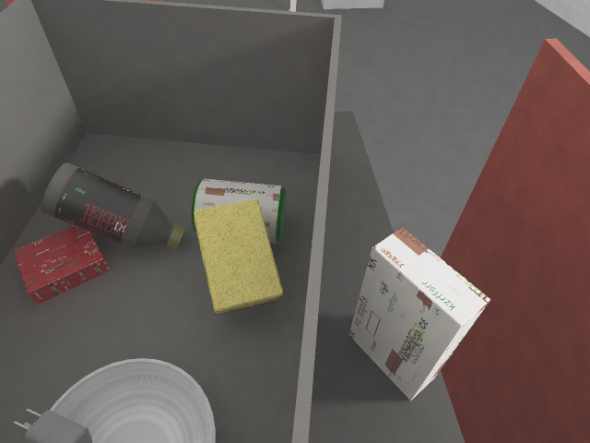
| the box at column 412, row 311 z-depth | 37.3 cm |
| depth at point column 455, row 410 | 117.6 cm |
| true distance the sponge at column 237, row 256 to the plug at column 53, row 429 | 22.2 cm |
| farther from lens, the bottle at column 108, row 209 or the plug at column 53, row 429 | the bottle |
| the sponge at column 237, row 256 distance from lens | 47.3 cm |
